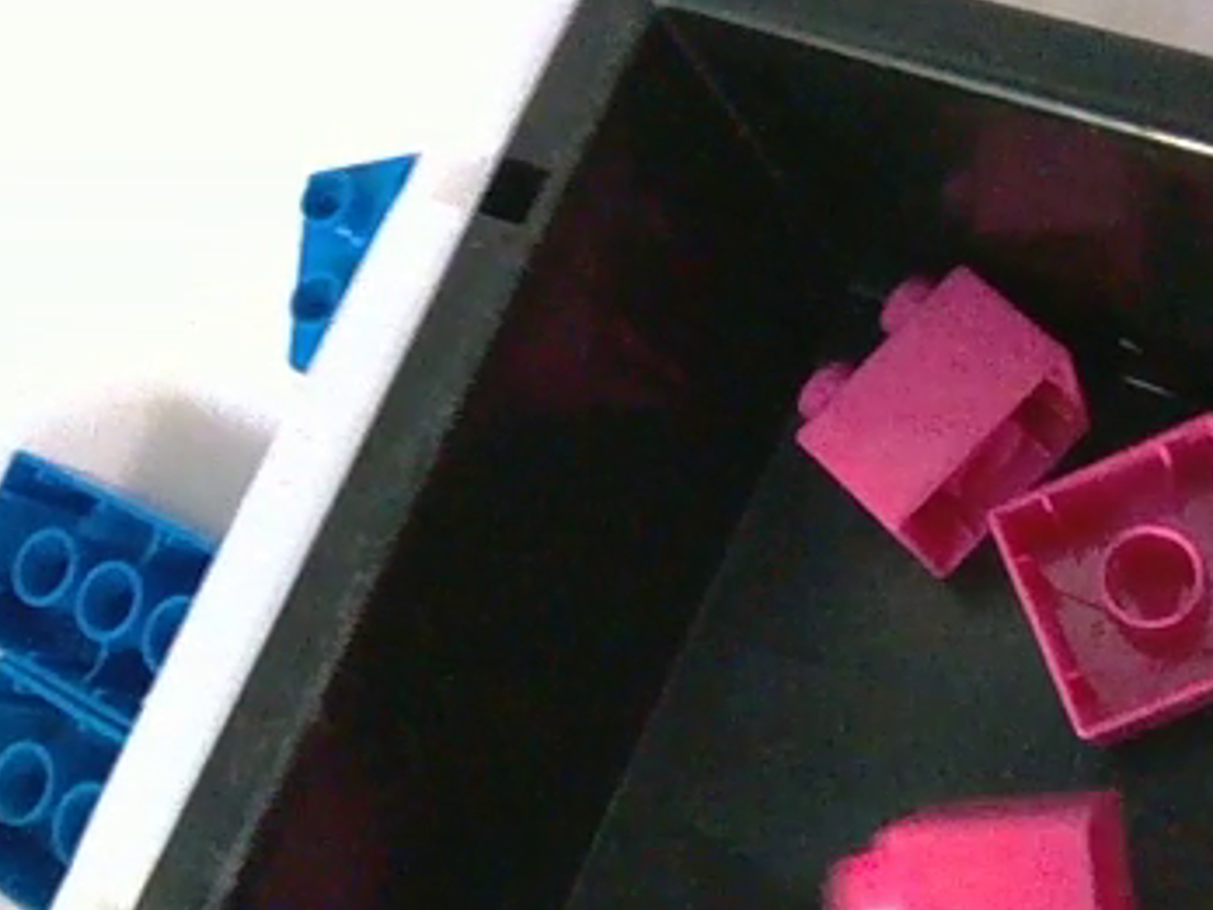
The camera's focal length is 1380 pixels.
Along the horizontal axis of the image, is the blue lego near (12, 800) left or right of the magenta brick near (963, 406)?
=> left
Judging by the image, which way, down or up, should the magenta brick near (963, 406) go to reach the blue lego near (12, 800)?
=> down
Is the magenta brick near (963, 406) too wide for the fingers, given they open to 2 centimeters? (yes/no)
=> yes
